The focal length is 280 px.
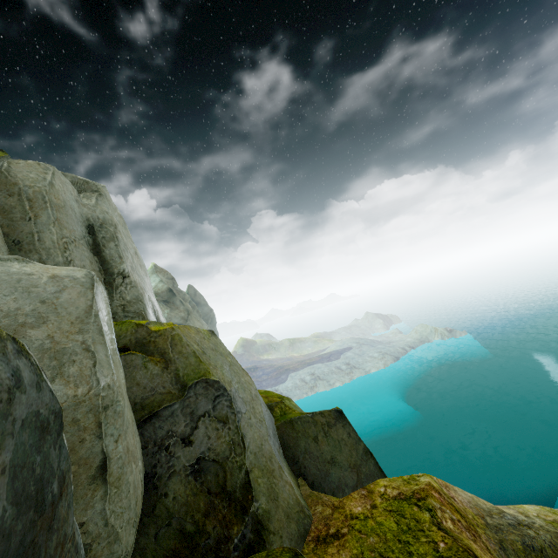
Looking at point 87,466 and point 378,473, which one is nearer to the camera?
point 87,466

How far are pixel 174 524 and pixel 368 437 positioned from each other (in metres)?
38.1

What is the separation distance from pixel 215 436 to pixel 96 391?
494 centimetres

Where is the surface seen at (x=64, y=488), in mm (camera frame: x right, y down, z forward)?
(-979, 959, 1276)

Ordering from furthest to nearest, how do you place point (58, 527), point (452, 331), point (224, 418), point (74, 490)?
point (452, 331)
point (224, 418)
point (74, 490)
point (58, 527)

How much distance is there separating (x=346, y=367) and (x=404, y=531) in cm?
5039

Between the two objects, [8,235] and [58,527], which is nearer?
[58,527]

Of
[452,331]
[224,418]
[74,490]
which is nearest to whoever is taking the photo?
[74,490]

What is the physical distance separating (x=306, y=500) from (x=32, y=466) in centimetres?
994

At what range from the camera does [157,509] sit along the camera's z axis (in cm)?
643

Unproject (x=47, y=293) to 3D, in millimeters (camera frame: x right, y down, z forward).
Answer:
(-3653, 227, 4402)

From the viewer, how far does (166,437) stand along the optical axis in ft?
24.0

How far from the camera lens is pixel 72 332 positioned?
4270mm

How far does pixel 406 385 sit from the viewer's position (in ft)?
167

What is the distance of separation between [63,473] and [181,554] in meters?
6.99

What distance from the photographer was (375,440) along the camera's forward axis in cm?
3753

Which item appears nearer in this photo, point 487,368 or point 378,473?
point 378,473

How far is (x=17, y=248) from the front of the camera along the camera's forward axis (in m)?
8.40

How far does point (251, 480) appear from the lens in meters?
7.46

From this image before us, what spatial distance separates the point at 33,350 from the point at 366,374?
179ft

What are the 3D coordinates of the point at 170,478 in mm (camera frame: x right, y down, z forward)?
(-2710, 4973, 6965)

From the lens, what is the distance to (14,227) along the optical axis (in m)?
8.47

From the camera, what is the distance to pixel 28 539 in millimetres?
944
